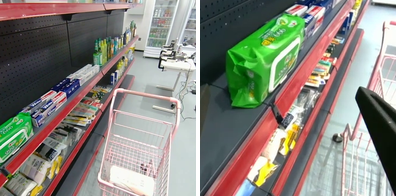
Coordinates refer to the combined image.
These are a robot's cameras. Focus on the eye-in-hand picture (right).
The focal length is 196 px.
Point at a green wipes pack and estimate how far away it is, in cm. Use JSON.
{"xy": [267, 57], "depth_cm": 29.8}
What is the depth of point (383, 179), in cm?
119.3
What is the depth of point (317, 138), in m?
1.252
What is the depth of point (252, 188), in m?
0.635
